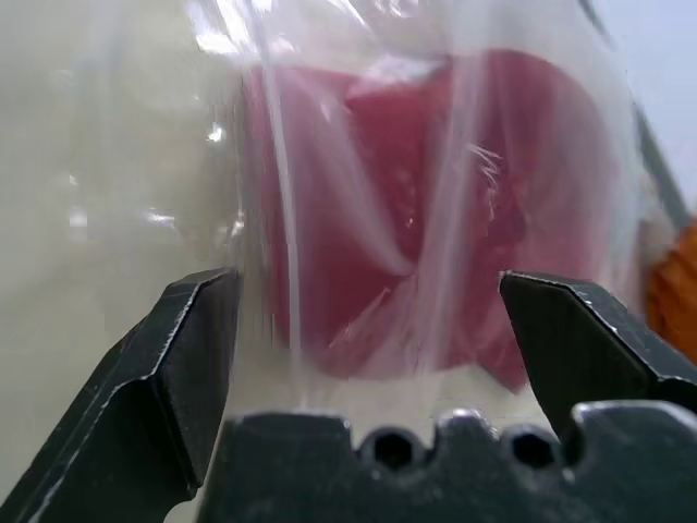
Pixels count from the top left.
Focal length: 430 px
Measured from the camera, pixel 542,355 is 8cm away.
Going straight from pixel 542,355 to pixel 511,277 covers 2cm.
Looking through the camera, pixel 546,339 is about 8cm away.
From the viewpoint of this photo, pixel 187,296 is 7cm away.
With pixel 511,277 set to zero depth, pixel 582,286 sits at -2cm.
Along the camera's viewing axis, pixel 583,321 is 7cm out.
